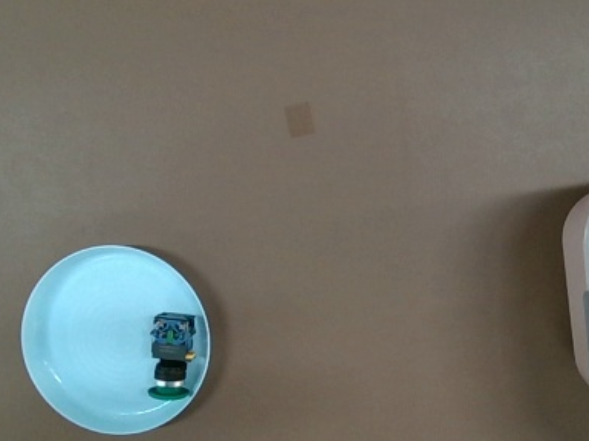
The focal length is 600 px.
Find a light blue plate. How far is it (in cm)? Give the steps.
Position in the image: (91, 308)
Edges: (115, 245), (115, 434)
Span in the image = 434 − 245 = 189 px
True span ≈ 18.4 cm
Distance = focal length × true span ÷ span in the image = 600 × 18.4 ÷ 189 = 58.4 cm
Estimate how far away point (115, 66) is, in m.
0.56
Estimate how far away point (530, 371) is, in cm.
56.4
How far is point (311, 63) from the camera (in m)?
0.55
